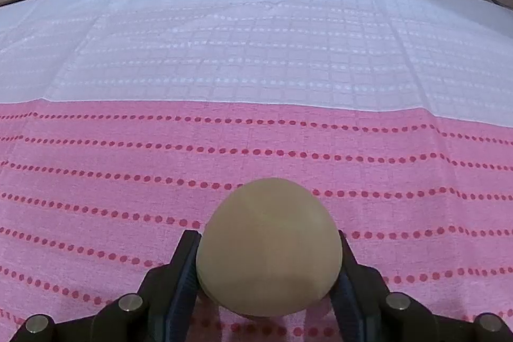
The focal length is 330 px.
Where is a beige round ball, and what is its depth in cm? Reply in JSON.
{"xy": [269, 251], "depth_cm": 8.7}
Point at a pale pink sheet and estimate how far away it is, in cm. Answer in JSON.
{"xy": [28, 208], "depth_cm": 12.9}
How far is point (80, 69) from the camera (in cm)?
19.9
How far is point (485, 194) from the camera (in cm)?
13.1
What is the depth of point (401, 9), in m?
0.243
